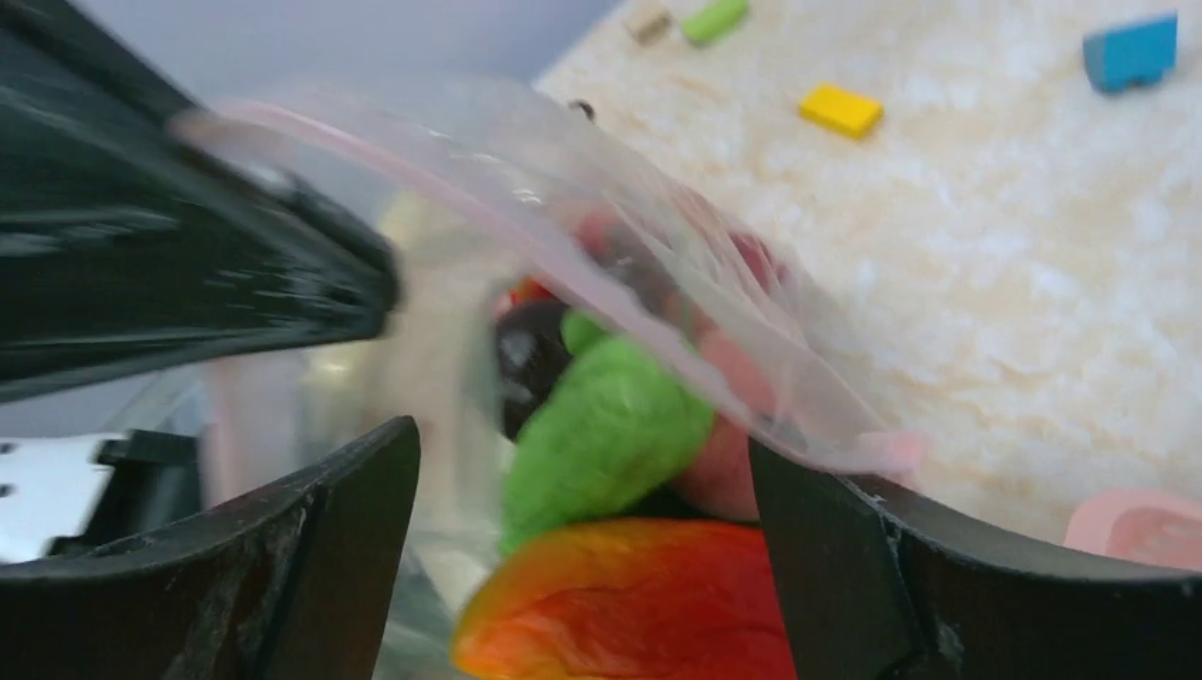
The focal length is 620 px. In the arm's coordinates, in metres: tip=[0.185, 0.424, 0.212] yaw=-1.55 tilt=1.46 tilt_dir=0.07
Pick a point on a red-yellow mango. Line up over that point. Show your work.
Red-yellow mango: pixel (638, 609)
Going straight down, the gripper lands at: (619, 464)
Offset right in the picture ≈ -0.003 m
Offset up in the picture ≈ -0.033 m
Picture right, in the arm's axes = (cos(yaw), sin(yaw)) = (cos(-1.55), sin(-1.55)) = (0.021, -1.000)
Picture up, in the arm's axes = (-sin(yaw), cos(yaw)) = (1.000, 0.021)
Move = offset right · picture right + offset up · picture up = -0.003 · (0.021, -1.000) + (-0.033) · (1.000, 0.021) = (-0.033, 0.002) m
Target = tip + move = (0.185, 0.424) + (-0.033, 0.002) = (0.152, 0.426) m
Distance to move = √((-0.033)² + 0.002²) = 0.033 m
Lined up before the move (within 0.02 m)? 0.033 ≥ 0.02, so no
